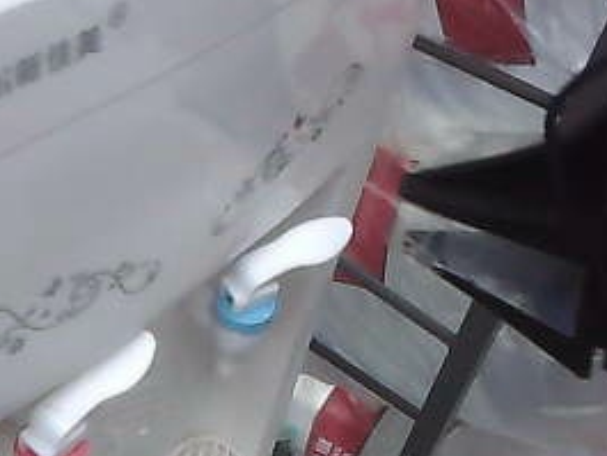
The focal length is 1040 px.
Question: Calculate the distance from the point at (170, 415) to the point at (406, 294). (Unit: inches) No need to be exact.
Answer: 11 inches

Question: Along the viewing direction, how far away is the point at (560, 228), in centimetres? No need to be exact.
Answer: 37 centimetres

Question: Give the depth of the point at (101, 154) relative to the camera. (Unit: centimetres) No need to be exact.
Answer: 27 centimetres

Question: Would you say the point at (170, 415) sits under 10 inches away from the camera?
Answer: No

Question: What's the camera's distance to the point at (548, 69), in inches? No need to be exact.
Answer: 25 inches

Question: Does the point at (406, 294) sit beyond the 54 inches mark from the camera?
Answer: No

